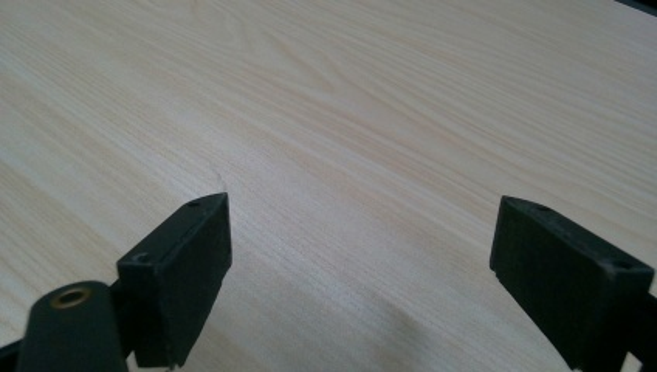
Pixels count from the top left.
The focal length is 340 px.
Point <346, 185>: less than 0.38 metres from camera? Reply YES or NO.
YES.
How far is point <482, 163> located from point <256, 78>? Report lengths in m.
0.132 metres.
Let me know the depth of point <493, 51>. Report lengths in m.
0.252 metres.
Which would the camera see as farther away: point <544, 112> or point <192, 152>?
Point <544, 112>.
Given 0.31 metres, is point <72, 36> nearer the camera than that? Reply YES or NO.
YES.
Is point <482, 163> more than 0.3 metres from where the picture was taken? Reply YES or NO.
NO.
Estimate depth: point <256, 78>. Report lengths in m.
0.189 metres.
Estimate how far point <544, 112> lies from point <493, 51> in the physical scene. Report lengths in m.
0.066 metres.
